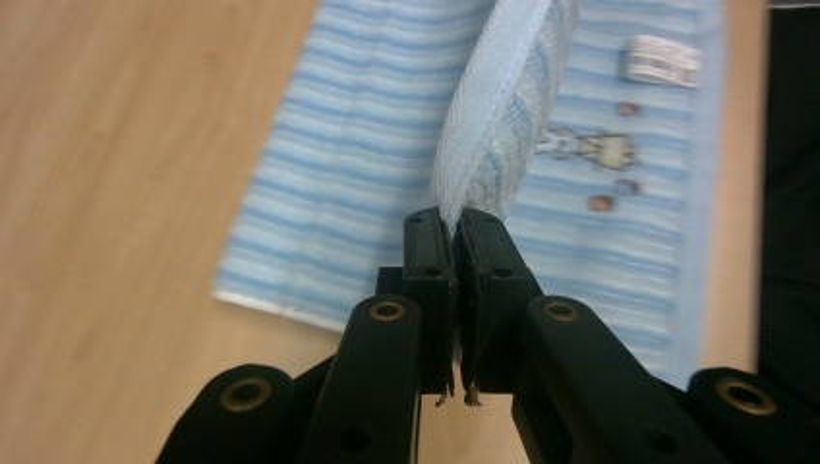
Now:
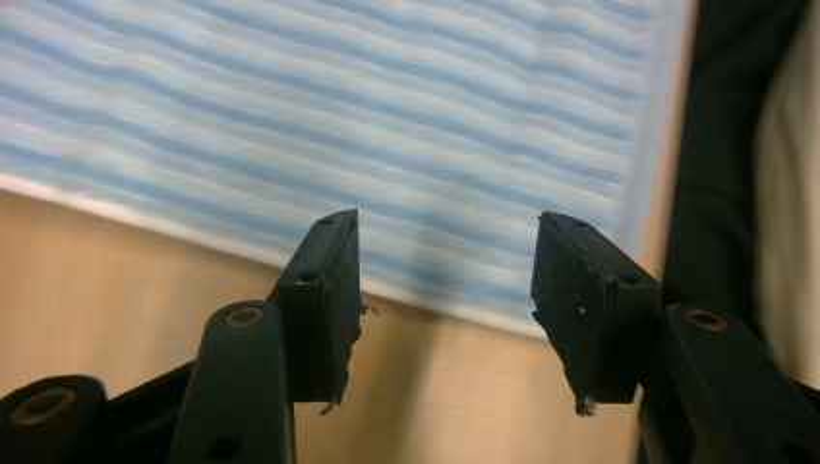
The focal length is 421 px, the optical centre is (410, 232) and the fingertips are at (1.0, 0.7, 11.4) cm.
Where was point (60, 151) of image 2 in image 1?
[279, 281]
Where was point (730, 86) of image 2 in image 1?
[813, 187]
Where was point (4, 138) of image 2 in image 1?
[250, 275]
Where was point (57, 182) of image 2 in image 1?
[278, 301]
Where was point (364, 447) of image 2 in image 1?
out of view
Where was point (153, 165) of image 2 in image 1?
[330, 285]
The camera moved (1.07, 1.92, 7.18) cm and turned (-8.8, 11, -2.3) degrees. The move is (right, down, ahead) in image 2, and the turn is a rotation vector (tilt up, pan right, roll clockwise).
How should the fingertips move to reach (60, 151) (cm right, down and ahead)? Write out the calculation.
In image 1: (279, 281)
Lens distortion: small
Without the rotation = (279, 281) rotated by (8.8, -11, 2.3) degrees = (184, 210)
Parallax in x = 184 - 60 = 124 px
Pixels from centre = 184 - 410 = -226 px
Depth = (focal length * move right - pixels from centre * move ahead) / parallax = (421 * 1.07 - (-226) * 7.18) / 124 = (450.47 - (-1622.68)) / 124 = 2073.15 / 124 = 16.7 cm
Right of the camera = (x - centre x) * depth / focal length = (60 - 410) * 16.7 / 421 = -13.9 cm
Down from the camera = (y - centre y) * depth / focal length = (151 - 232) * 16.7 / 421 = -3.2 cm
From the fingertips = (right, down, depth) - fingertips = (-13.9, -3.2, 16.7) - (1.0, 0.7, 11.4) = (-14.9, -3.9, 5.3) cm
Between the fingers? no
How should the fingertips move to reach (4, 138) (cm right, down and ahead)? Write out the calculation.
In image 1: (250, 275)
Lens distortion: small
Without the rotation = (250, 275) rotated by (8.8, -11, 2.3) degrees = (149, 202)
Parallax in x = 149 - 4 = 145 px
Pixels from centre = 149 - 410 = -261 px
Depth = (focal length * move right - pixels from centre * move ahead) / parallax = (421 * 1.07 - (-261) * 7.18) / 145 = (450.47 - (-1873.98)) / 145 = 2324.45 / 145 = 16.0 cm
Right of the camera = (x - centre x) * depth / focal length = (4 - 410) * 16.0 / 421 = -15.4 cm
Down from the camera = (y - centre y) * depth / focal length = (138 - 232) * 16.0 / 421 = -3.6 cm
From the fingertips = (right, down, depth) - fingertips = (-15.4, -3.6, 16.0) - (1.0, 0.7, 11.4) = (-16.4, -4.3, 4.6) cm
Between the fingers? no
